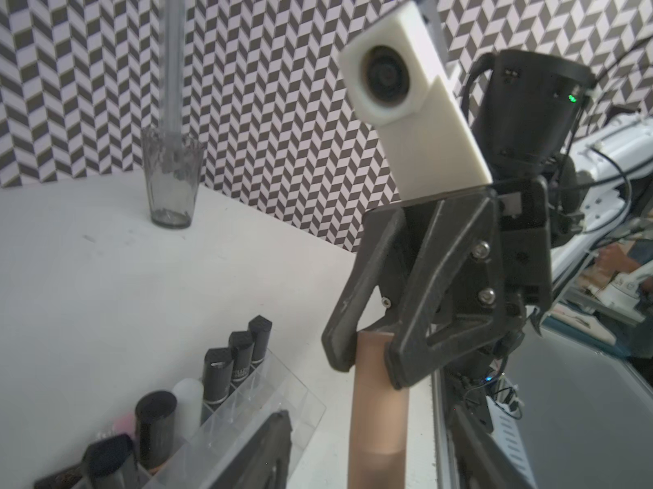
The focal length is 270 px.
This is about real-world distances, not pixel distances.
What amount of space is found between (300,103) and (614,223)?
60.2 cm

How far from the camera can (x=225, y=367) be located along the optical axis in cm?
22.7

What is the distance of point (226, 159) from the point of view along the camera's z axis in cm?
74.4

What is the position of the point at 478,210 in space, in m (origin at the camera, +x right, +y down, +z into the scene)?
(0.064, -0.013, 0.109)

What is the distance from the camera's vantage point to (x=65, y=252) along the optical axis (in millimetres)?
418

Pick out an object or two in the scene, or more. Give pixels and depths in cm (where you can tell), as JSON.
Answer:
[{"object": "clear organizer", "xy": [266, 393]}, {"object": "beige lipstick", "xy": [376, 406], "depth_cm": 9.0}]

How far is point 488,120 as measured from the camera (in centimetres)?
17.3

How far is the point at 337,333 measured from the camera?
107 mm

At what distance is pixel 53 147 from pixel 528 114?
2.293 feet

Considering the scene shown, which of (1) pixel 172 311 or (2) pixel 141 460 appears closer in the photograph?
(2) pixel 141 460

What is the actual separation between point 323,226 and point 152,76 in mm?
470

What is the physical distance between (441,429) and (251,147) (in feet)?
2.21

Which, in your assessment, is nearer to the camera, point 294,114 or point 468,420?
point 468,420

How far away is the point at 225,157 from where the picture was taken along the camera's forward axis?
2.436ft

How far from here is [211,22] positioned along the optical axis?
64.4 centimetres

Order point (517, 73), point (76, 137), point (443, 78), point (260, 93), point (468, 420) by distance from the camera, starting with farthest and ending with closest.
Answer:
point (260, 93) → point (76, 137) → point (517, 73) → point (443, 78) → point (468, 420)

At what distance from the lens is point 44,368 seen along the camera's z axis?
0.925 feet

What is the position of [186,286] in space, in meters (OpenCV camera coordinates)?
(-0.198, 0.060, 0.418)
